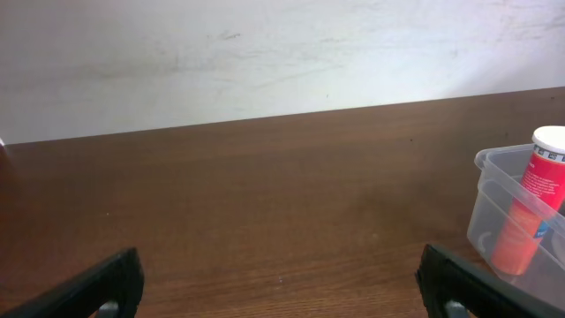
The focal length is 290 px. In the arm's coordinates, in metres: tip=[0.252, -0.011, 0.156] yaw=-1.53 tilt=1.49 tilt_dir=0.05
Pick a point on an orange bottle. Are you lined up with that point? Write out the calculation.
Orange bottle: pixel (528, 212)
Spot straight below the gripper: below the picture
Offset right in the picture: about 0.184 m
Offset up in the picture: about 0.104 m
Picture right, in the arm's axes = (cos(yaw), sin(yaw)) = (cos(-1.53), sin(-1.53)) = (0.041, -0.999)
Picture up, in the arm's axes = (-sin(yaw), cos(yaw)) = (0.999, 0.041)
Move = offset right * picture right + offset up * picture up = 0.184 * (0.041, -0.999) + 0.104 * (0.999, 0.041) = (0.111, -0.180) m
Goal = tip + move = (0.252, -0.011) + (0.111, -0.180) = (0.363, -0.191) m
Distance to move = sqrt(0.111^2 + (-0.180)^2) = 0.211 m
Lined up (within 0.02 m)? 0.211 >= 0.02, so no
